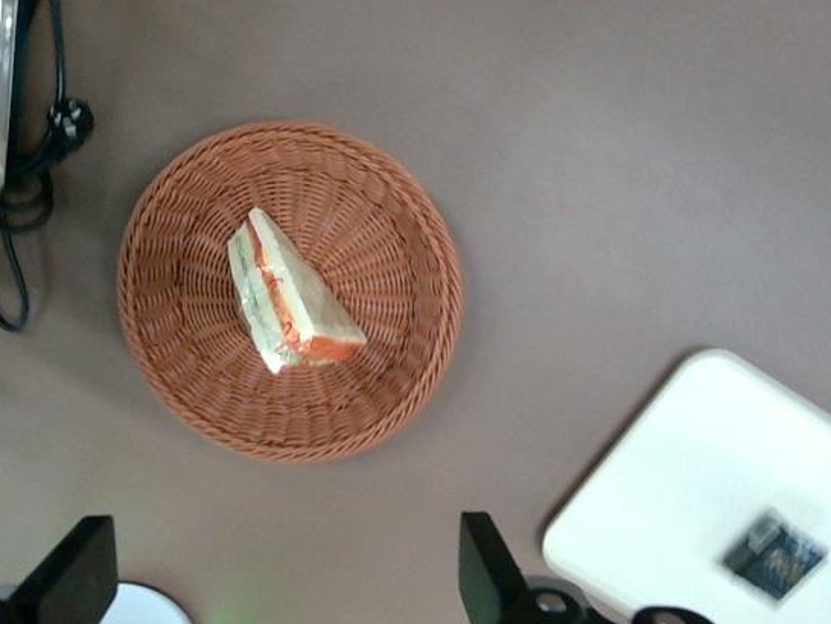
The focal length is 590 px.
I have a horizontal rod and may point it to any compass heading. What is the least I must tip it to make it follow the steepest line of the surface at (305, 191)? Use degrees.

4°

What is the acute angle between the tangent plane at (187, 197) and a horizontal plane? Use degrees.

59°

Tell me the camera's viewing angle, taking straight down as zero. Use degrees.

13°

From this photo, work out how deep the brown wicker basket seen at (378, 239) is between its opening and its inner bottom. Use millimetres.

40 mm

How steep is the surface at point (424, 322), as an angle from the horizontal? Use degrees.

61°

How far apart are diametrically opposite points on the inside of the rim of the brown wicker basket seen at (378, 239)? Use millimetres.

275 mm

